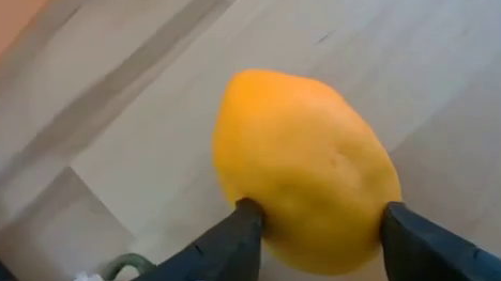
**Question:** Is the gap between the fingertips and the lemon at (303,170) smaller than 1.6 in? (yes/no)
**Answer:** yes

